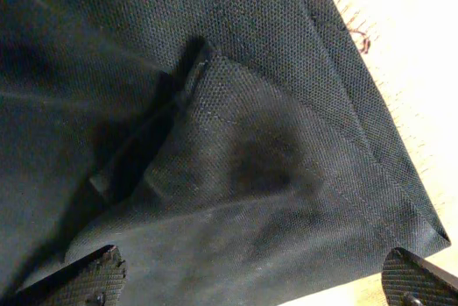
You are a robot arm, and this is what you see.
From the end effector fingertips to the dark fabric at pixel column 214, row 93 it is 2 inches.
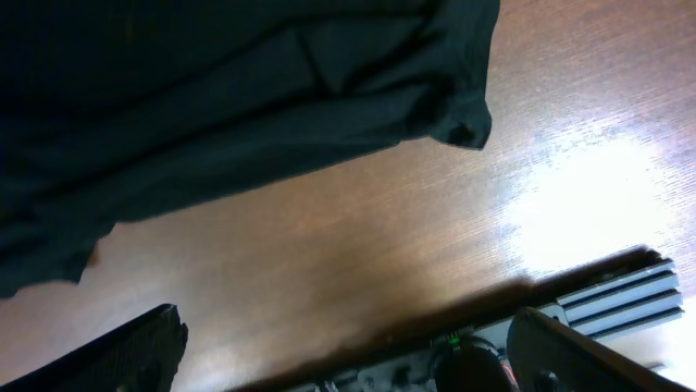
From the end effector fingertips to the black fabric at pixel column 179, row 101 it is 11 inches.
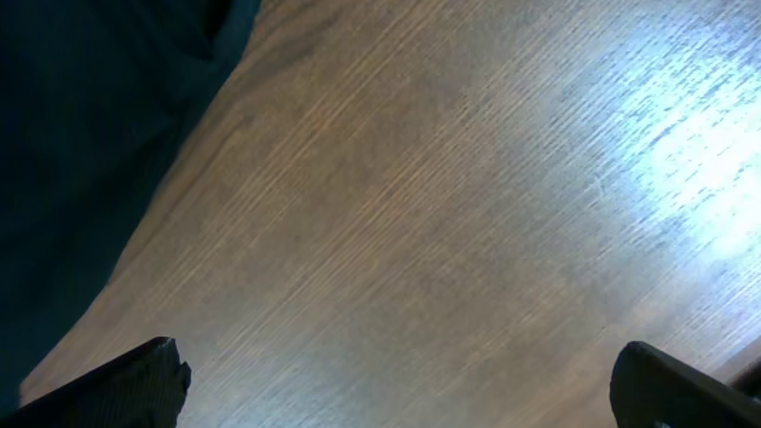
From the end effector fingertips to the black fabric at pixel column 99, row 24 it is 8 inches.
